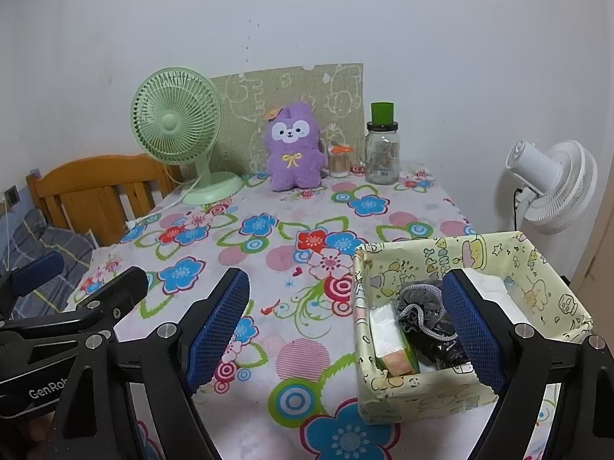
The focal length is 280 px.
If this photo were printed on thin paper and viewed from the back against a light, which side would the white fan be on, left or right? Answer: left
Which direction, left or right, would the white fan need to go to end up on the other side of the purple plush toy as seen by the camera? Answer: left
